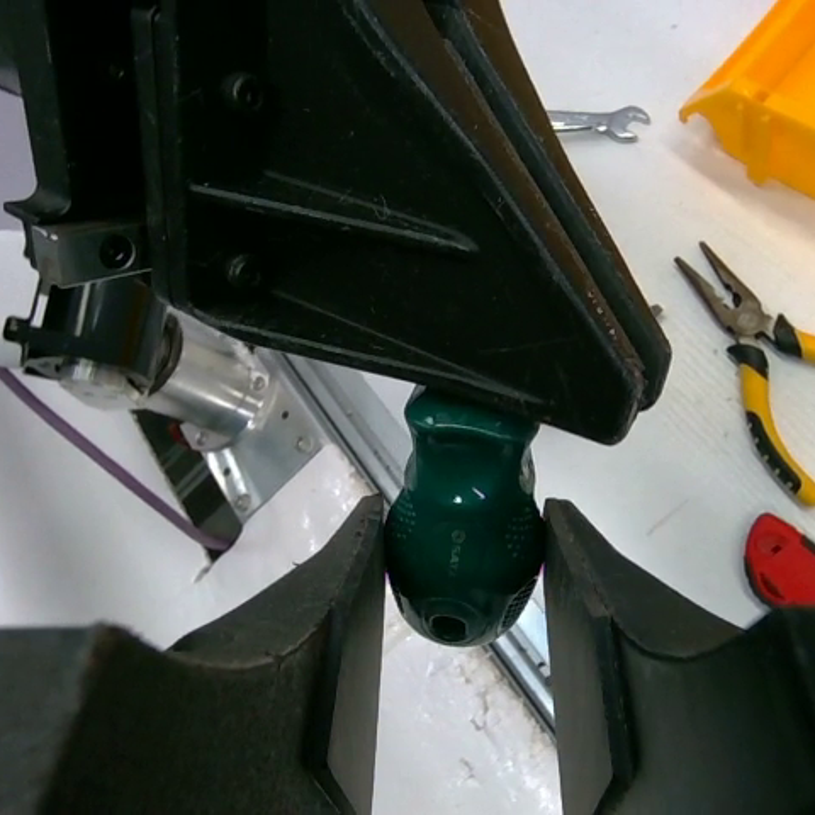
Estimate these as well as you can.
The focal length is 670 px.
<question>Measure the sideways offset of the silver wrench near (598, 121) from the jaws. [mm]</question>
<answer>Right by 89 mm.</answer>
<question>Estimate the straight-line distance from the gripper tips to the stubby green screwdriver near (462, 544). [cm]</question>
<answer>2.5 cm.</answer>
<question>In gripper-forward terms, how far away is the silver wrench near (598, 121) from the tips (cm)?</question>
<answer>36.3 cm.</answer>
